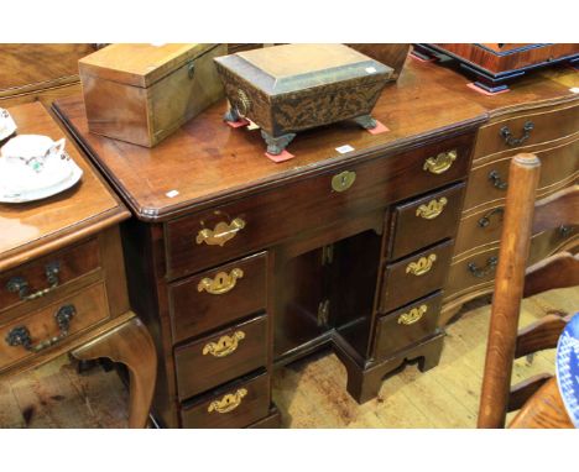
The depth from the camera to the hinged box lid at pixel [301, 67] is 1.9 meters.
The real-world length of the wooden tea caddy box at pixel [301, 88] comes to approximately 0.3 meters.
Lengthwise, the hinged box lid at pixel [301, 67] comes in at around 0.3 meters.
